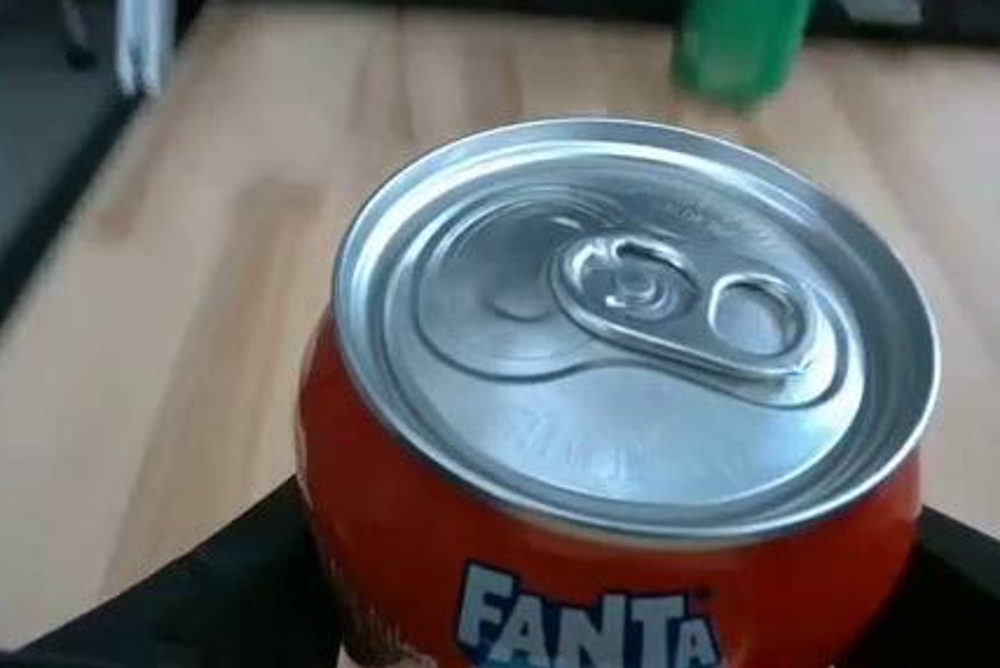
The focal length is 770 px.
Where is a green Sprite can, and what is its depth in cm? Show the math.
Location: (743, 29)
Opposite edges: (689, 0), (799, 39)
Size in pixels = sqrt((799 - 689)^2 + (39 - 0)^2) = 117 px
Physical size: about 6.3 cm
Distance from the camera = focal length * physical size / size in pixels = 770 * 6.3 / 117 = 41.5 cm
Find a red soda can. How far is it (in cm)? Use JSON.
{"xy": [621, 369], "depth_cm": 6.8}
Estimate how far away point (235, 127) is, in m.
0.369
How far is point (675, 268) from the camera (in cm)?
7.7
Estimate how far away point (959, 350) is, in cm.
30.2
